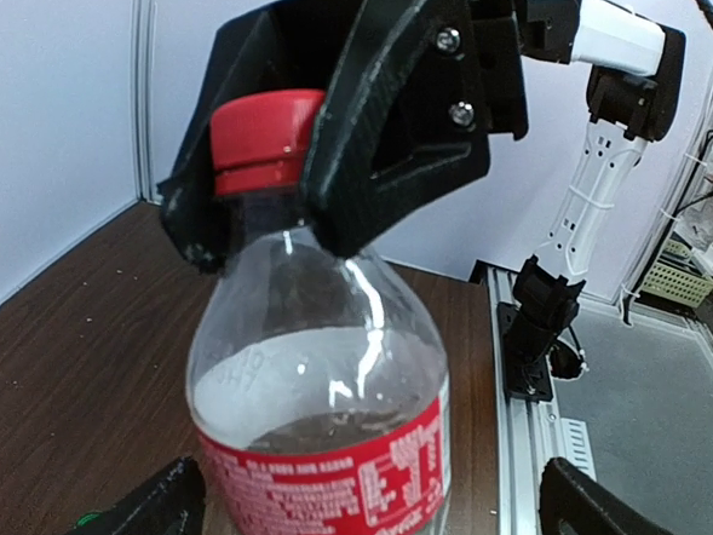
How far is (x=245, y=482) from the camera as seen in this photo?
6.7 centimetres

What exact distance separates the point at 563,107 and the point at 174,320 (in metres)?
0.661

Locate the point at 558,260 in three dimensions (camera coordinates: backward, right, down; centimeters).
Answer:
(-43.8, 23.7, -0.9)

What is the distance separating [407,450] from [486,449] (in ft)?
1.323

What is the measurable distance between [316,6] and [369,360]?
0.097m

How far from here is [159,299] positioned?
52.5cm

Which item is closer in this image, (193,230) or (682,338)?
(193,230)

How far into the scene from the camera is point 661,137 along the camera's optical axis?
12.91 inches

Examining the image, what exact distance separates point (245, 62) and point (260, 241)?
0.052m

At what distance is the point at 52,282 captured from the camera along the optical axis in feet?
1.658

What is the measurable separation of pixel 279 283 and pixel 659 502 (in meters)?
0.548

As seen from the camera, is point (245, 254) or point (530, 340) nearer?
point (245, 254)

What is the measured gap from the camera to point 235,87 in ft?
0.290

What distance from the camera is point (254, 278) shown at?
2.86 inches

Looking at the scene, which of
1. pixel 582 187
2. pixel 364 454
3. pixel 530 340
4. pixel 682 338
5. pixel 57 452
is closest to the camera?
pixel 364 454

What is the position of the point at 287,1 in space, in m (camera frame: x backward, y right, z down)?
(-0.102, -0.021, -0.078)

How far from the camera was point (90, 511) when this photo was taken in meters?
0.270

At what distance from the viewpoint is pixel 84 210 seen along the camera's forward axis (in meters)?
0.627

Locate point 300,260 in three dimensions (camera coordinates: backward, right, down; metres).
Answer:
(-0.072, -0.010, -0.001)

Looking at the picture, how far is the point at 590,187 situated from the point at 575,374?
28.4cm

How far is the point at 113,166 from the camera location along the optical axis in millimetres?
680

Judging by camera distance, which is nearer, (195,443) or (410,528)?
(410,528)

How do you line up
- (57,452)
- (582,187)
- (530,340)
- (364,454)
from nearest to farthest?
(364,454) < (57,452) < (582,187) < (530,340)
